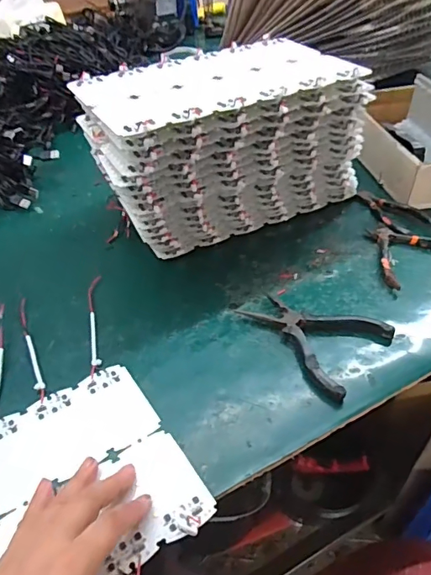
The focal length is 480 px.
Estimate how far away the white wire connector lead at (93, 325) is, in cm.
51.8
